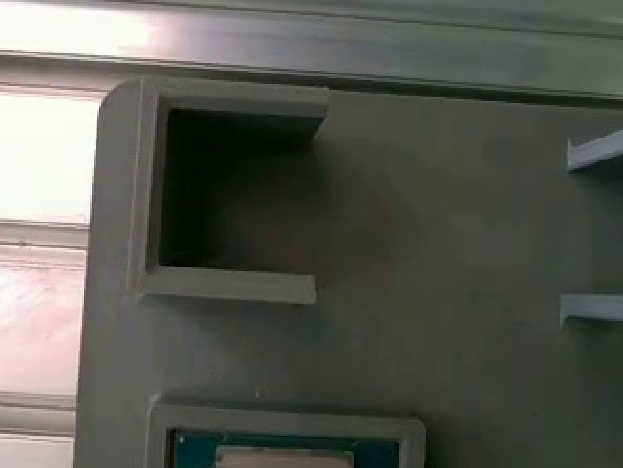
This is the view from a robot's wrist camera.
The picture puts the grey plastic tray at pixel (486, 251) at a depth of 17.7 cm.
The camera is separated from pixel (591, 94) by 18.8 cm.
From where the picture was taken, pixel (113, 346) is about 16.6 cm away.
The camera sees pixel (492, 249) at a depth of 17.7 cm.
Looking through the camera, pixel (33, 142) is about 17.3 cm away.
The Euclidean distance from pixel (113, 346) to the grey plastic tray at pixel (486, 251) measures 8.7 cm.
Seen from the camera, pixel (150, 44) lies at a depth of 17.7 cm.
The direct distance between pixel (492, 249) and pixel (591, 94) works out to 4.6 cm.
